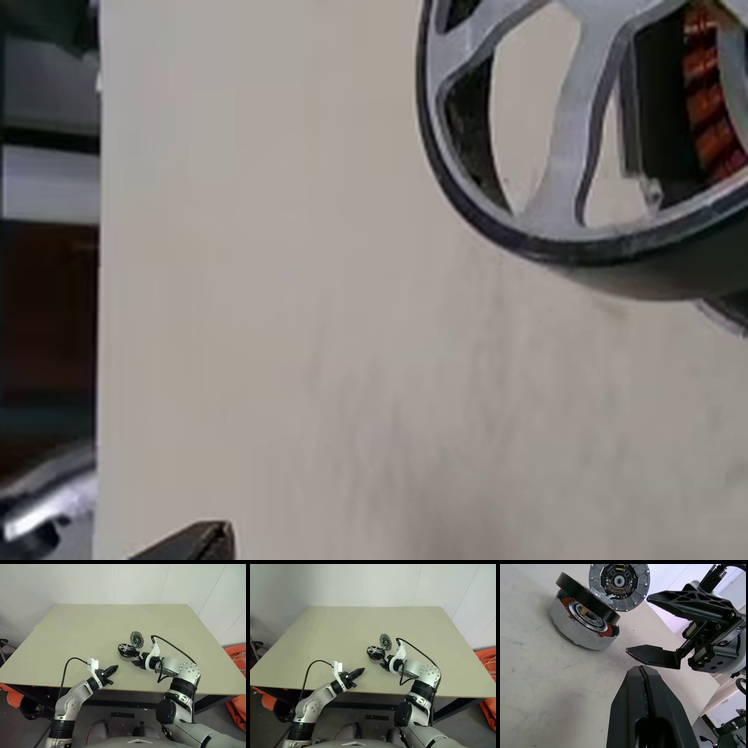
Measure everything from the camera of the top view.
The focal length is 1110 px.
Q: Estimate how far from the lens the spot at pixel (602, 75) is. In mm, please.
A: Roughly 126 mm.
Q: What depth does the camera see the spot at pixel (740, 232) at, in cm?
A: Roughly 11.1 cm.
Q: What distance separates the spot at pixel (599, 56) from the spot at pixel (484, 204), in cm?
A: Roughly 2.2 cm.
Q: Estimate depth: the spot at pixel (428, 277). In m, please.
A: Roughly 0.280 m.
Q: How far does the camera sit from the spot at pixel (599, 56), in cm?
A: Roughly 12.5 cm.
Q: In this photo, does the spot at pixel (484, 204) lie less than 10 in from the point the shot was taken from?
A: Yes.
